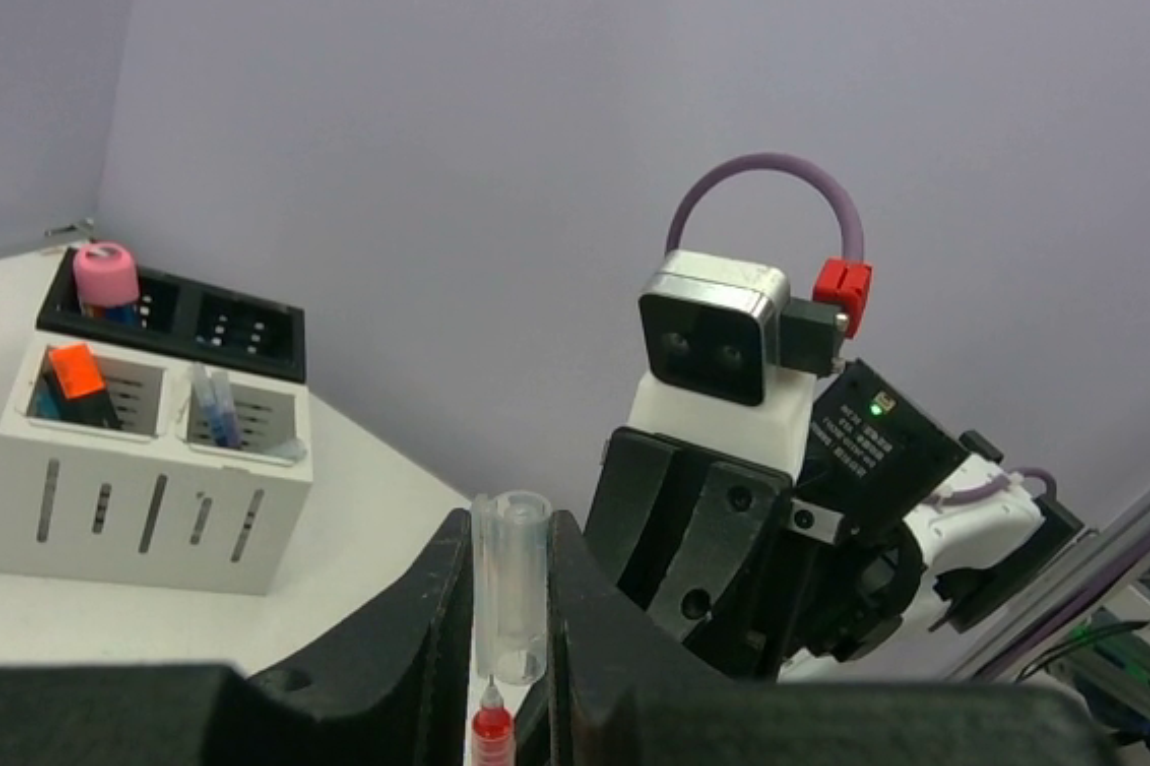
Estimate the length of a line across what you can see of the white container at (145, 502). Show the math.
True span ~ 16.4 cm
Opposite edges: (139, 584), (165, 358)
Span in pixels = sqrt((165 - 139)**2 + (584 - 358)**2) = 227 px
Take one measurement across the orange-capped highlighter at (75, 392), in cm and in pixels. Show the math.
True span ~ 3.4 cm
Opposite edges: (53, 401), (104, 382)
Span in pixels = sqrt((104 - 53)**2 + (401 - 382)**2) = 54 px
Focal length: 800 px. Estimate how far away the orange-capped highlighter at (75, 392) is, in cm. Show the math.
Distance from the camera = focal length * true span / span in pixels = 800 * 3.4 / 54 = 50.4 cm
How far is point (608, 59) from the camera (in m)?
0.65
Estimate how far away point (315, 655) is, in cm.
8.5
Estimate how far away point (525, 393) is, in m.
0.80
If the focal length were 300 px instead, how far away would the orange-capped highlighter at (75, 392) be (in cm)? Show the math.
Distance from the camera = focal length * true span / span in pixels = 300 * 3.4 / 54 = 18.9 cm
